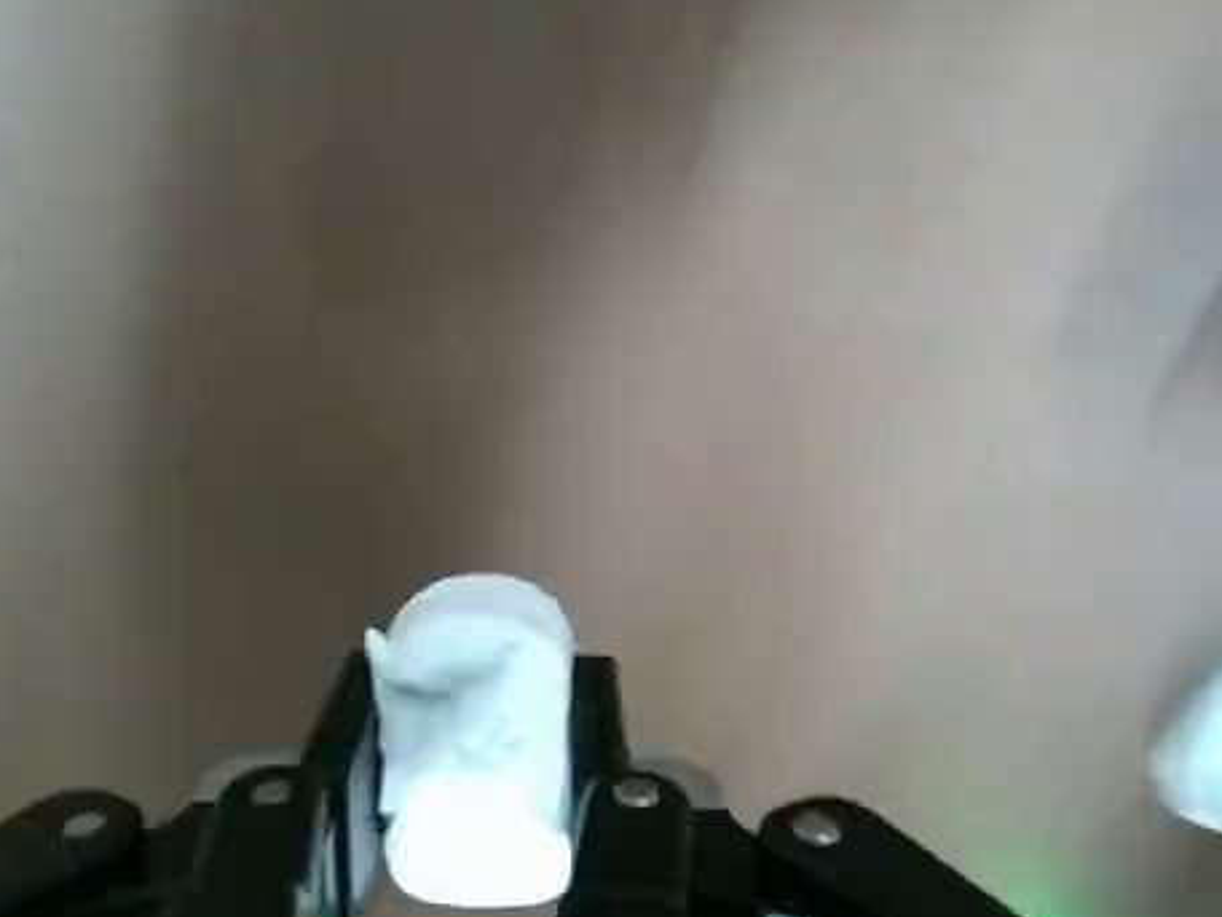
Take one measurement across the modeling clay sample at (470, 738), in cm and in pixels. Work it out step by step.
Real size ≈ 4.5 cm
Endpoints: (470, 575), (470, 907)
Size in pixels = 907 − 575 = 332 px
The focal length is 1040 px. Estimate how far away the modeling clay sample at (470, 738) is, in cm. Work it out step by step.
Distance = focal length × real size / size in pixels = 1040 × 4.5 / 332 = 14.1 cm
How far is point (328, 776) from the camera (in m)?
0.116
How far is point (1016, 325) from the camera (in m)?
0.419
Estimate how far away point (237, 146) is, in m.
0.327
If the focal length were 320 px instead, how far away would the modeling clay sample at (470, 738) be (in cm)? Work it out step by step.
Distance = focal length × real size / size in pixels = 320 × 4.5 / 332 = 4.3 cm
